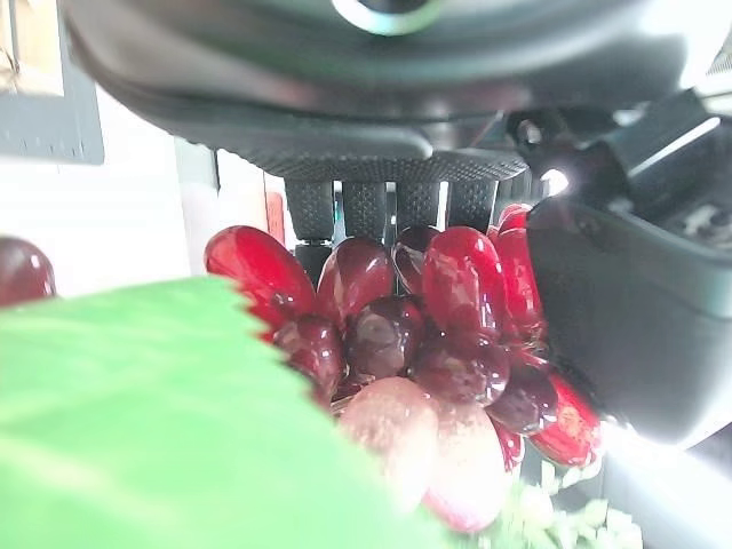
Is it the case that point (238, 316) lies farther from the camera than point (363, 203)? Reply YES or NO.
=> NO
What depth would a depth sensor at the camera report for point (593, 126), in centimeters? Tell me briefly.
=> Maybe 4.4 cm.
Compute the depth of point (534, 273) in camera coordinates. [centimeters] Tell me briefly.
=> Point (534, 273) sits about 6.5 cm away.
Which is farther from the spot the photo was taken from, point (398, 365) or point (88, 68)? Tell me briefly.
=> The more distant is point (398, 365).
Roughly how far is point (88, 68) from point (238, 316) in the actual scene, in centimeters? Tell me briefly.
=> Best guess: 4.5 cm.
I'd like the distance from the camera to point (585, 395). [centimeters] Tell me briefly.
=> Somewhere near 7.0 cm.
